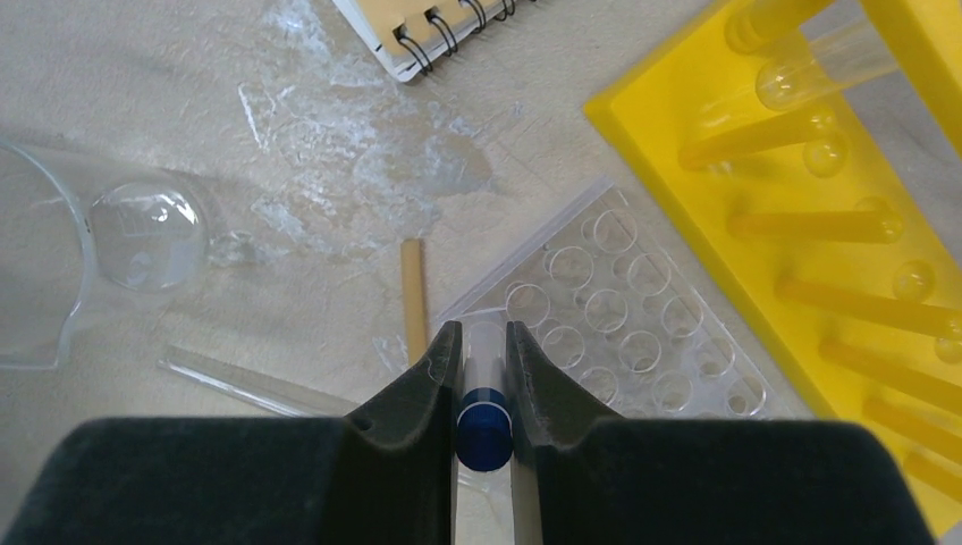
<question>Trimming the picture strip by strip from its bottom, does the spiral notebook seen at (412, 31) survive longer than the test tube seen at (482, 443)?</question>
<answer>yes</answer>
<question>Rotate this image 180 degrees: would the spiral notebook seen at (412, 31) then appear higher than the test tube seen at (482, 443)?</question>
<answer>no</answer>
